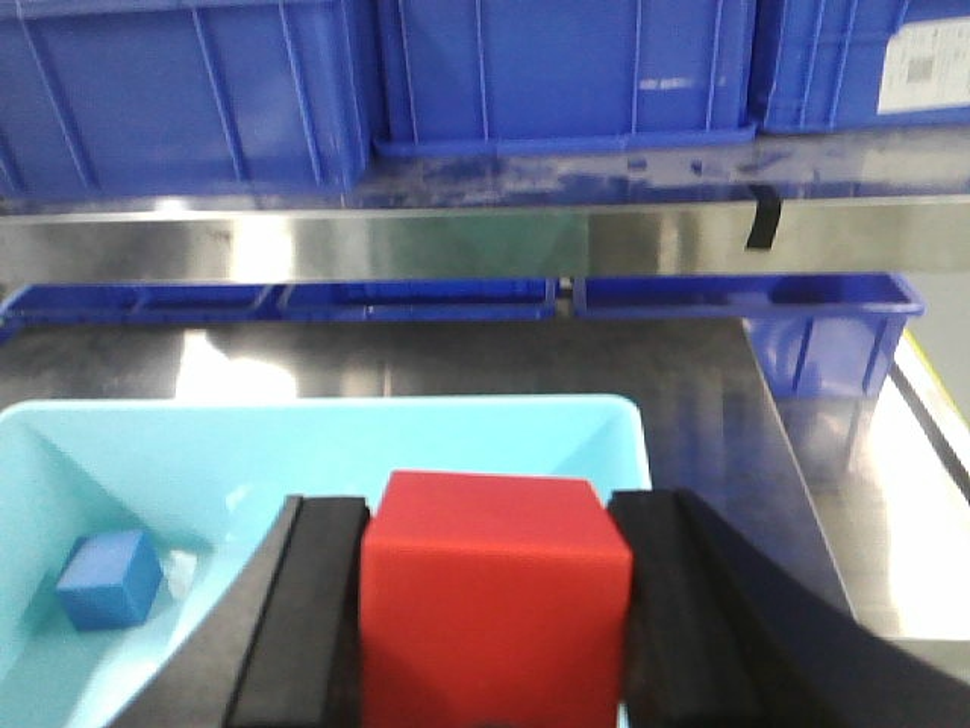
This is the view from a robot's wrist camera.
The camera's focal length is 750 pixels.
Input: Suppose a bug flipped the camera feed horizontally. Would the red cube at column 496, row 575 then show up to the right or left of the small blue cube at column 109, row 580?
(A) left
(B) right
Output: A
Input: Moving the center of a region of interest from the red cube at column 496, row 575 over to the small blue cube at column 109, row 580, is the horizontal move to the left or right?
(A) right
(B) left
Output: B
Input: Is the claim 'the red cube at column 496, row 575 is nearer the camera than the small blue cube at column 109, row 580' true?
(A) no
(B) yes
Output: B
